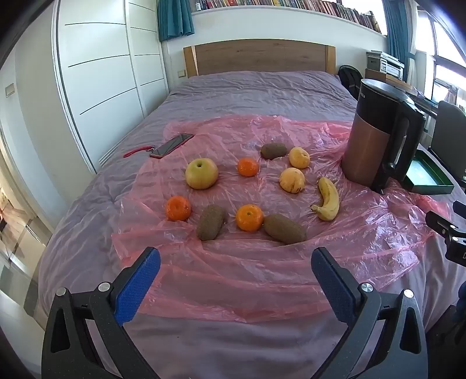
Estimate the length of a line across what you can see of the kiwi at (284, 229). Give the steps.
Actual size: about 3.8 cm
Edge pixels: (278, 240), (290, 219)
Size in the image = sqrt((290 - 278)^2 + (240 - 219)^2) = 24 px
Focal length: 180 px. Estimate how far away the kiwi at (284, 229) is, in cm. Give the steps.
Depth = focal length * actual size / size in the image = 180 * 3.8 / 24 = 28.5 cm
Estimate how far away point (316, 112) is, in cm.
68.7
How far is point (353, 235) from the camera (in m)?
0.24
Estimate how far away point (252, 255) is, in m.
0.24
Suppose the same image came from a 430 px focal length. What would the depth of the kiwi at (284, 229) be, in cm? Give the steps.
Depth = focal length * actual size / size in the image = 430 * 3.8 / 24 = 68.1 cm
